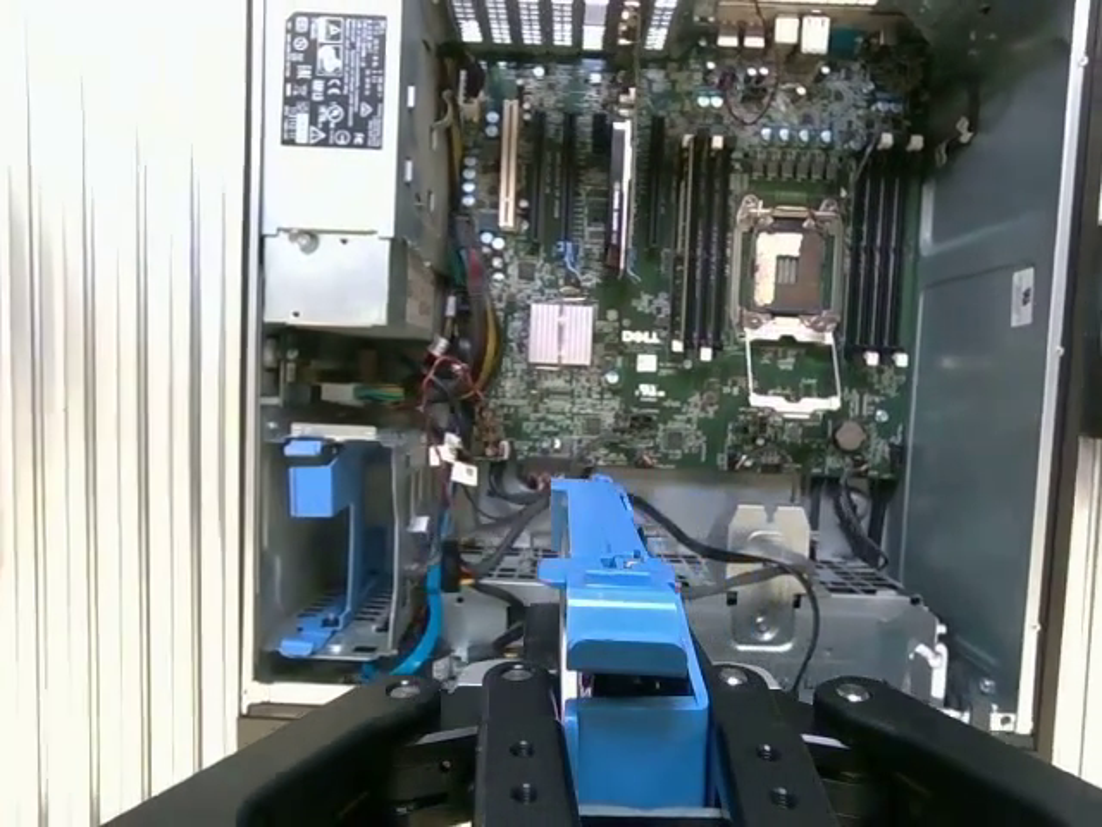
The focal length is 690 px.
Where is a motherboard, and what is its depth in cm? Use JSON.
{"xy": [694, 223], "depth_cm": 48.0}
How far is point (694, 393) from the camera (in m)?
0.49
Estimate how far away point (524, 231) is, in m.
0.48
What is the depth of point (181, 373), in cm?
51.9
